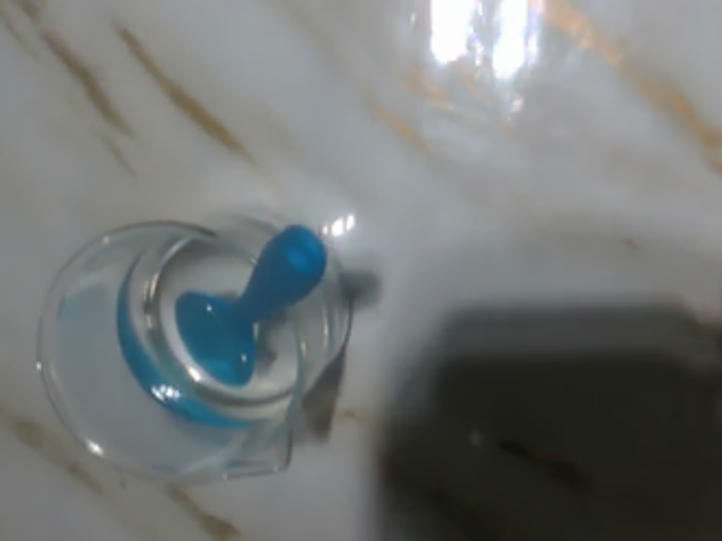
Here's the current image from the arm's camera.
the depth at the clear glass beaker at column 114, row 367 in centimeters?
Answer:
36.6
